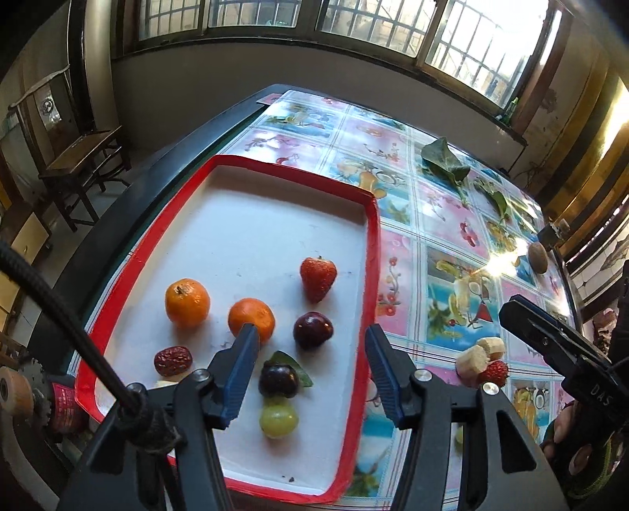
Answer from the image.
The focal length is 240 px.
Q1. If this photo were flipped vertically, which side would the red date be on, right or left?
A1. left

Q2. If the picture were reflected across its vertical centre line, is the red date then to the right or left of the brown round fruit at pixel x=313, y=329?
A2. right

